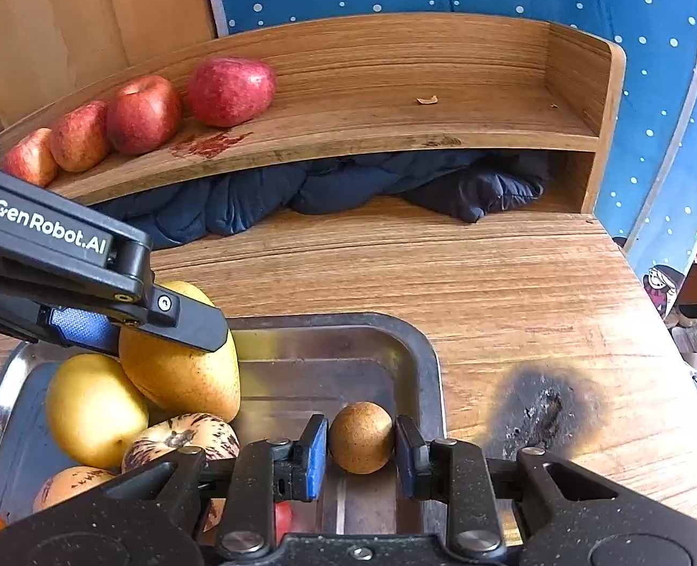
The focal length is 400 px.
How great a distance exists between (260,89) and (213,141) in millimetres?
52

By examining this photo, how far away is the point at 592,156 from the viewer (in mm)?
244

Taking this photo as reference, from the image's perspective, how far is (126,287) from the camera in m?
0.092

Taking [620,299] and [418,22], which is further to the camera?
[418,22]

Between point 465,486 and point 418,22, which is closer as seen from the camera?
point 465,486

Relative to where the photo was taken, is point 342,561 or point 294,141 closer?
point 342,561

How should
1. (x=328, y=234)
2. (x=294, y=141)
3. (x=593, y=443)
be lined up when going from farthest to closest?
(x=328, y=234), (x=294, y=141), (x=593, y=443)

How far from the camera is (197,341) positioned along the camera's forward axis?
0.484ft

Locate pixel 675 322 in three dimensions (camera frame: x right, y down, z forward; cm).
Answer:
(106.9, 9.3, 98.8)

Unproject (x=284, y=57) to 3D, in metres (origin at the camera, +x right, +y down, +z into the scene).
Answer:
(-0.054, -0.191, 0.297)

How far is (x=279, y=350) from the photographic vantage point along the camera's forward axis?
8.19 inches

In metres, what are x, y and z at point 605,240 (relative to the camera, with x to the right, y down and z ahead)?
(0.189, -0.037, 0.253)

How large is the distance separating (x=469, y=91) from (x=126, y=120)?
0.272m

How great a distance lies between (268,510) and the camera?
6.2 centimetres

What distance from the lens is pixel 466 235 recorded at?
0.269 meters

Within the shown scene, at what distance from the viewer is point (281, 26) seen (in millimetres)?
278

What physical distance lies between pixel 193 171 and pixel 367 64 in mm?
167

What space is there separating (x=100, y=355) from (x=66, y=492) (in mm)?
74

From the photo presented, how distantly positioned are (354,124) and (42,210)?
220 millimetres

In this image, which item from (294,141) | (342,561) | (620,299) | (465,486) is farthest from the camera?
(294,141)

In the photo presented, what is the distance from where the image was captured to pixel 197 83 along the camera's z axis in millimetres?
259

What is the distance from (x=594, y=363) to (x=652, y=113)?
0.267 meters

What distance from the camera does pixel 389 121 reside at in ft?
0.855
